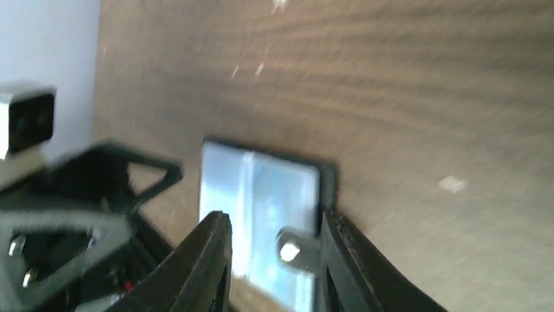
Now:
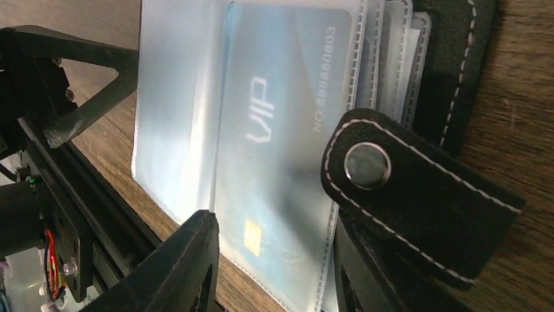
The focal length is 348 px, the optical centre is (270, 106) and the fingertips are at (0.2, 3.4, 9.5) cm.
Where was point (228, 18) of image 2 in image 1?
[253, 169]
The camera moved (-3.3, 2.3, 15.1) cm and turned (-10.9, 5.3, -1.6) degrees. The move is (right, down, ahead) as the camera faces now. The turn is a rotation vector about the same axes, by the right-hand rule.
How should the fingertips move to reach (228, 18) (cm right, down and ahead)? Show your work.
In image 1: (253, 169)
Lens distortion: small
Corrected for the turn = (253, 169) rotated by (10.9, -5.3, 1.6) degrees = (220, 101)
Disparity in y = 101 - 18 = 83 px
Pixels from centre = 101 - 106 = -5 px
Depth = (focal length × move down - pixels from centre × move ahead) / disparity = (348 × 2.3 - (-5) × 15.1) / 83 = (800.4 - (-75.5)) / 83 = 875.9 / 83 = 10.6 cm
Right of the camera = (x - centre x) × depth / focal length = (228 - 270) × 10.6 / 348 = -1.3 cm
Down from the camera = (y - centre y) × depth / focal length = (18 - 106) × 10.6 / 348 = -2.7 cm
Offset = (right, down, depth) - fingertips = (-1.3, -2.7, 10.6) - (0.2, 3.4, 9.5) = (-1.5, -6.1, 1.1) cm
Between the fingers? no
